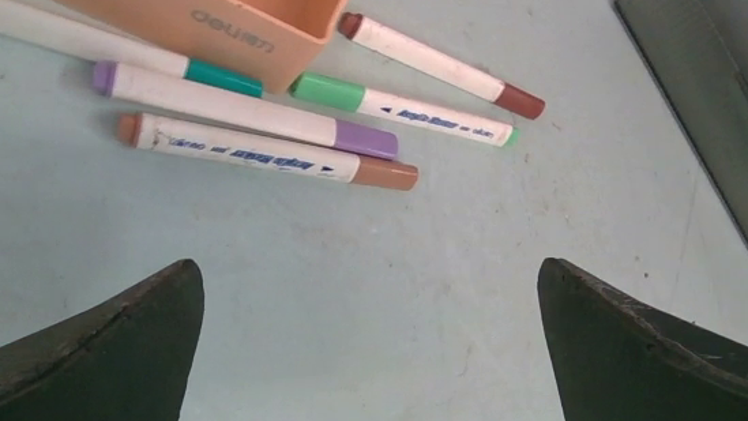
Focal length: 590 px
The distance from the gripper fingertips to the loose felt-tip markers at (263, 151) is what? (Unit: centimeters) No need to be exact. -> 9
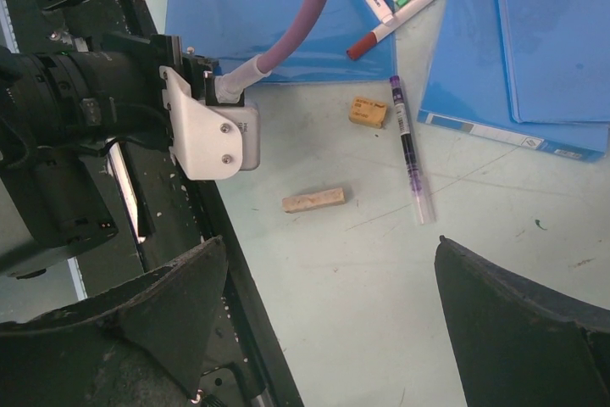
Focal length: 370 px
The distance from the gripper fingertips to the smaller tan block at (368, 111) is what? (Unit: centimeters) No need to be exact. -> 21
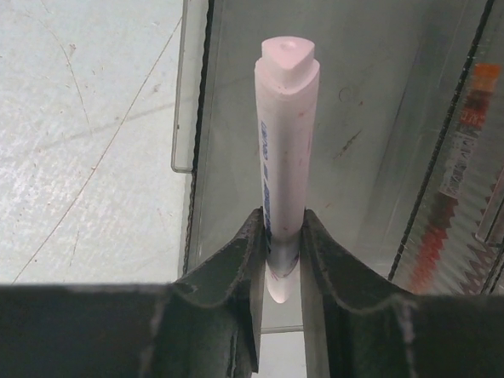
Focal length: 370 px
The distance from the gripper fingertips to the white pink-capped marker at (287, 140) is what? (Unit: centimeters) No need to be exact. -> 7
